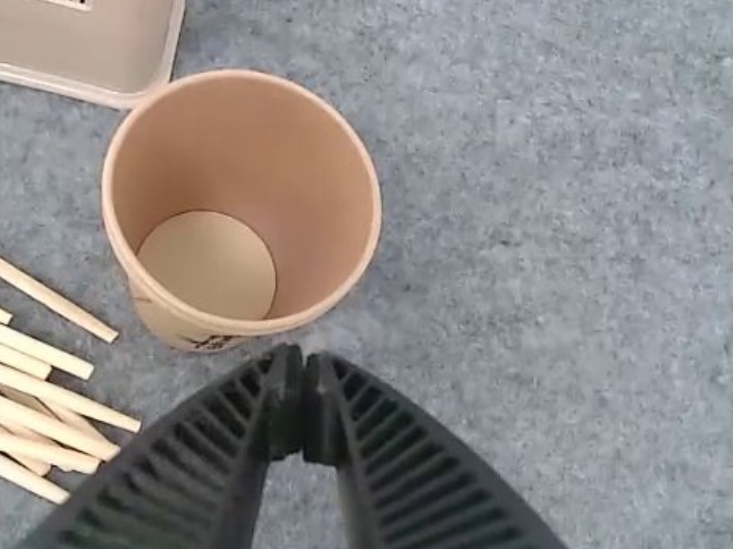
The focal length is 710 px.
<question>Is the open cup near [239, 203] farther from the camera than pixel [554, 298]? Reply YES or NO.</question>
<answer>NO</answer>
